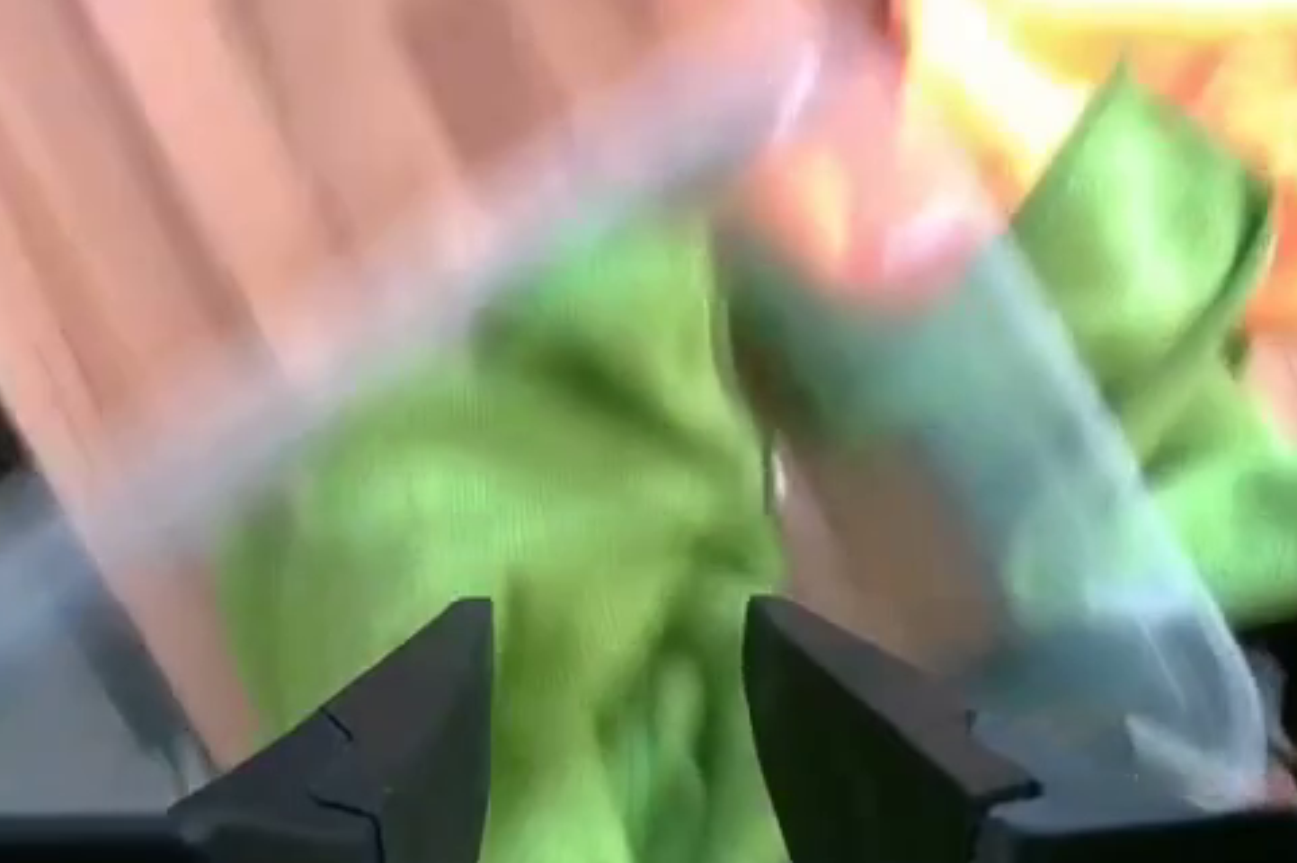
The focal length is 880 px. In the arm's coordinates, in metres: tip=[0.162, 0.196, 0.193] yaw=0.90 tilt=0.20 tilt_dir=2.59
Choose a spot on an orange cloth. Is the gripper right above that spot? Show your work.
Orange cloth: pixel (1274, 66)
Where the gripper would land: (594, 443)
Offset right in the image ≈ 0.214 m
Offset up in the image ≈ 0.123 m
Image right, in the arm's axes = (cos(yaw), sin(yaw)) = (cos(0.90), sin(0.90)) = (0.622, 0.783)
Image up, in the arm's axes = (-sin(yaw), cos(yaw)) = (-0.783, 0.622)
Move = offset right × image right + offset up × image up = 0.214 × (0.622, 0.783) + 0.123 × (-0.783, 0.622) = (0.037, 0.244) m
Target = tip + move = (0.162, 0.196) + (0.037, 0.244) = (0.199, 0.440) m
Distance to move = √(0.037² + 0.244²) = 0.247 m
Lined up (within 0.02 m)? 0.247 ≥ 0.02, so no
